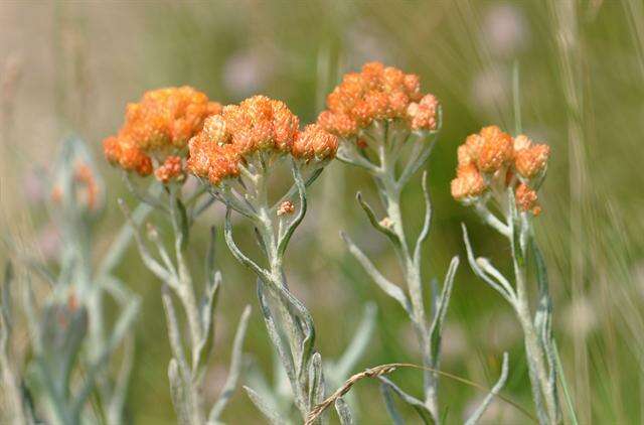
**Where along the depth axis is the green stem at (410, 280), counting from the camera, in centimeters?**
32.8

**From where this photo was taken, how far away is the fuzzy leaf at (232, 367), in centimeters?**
36.2

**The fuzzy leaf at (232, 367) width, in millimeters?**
3

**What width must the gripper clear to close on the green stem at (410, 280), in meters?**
0.003

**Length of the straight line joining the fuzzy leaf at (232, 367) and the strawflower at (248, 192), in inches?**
2.7

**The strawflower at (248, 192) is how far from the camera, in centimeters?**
30.9

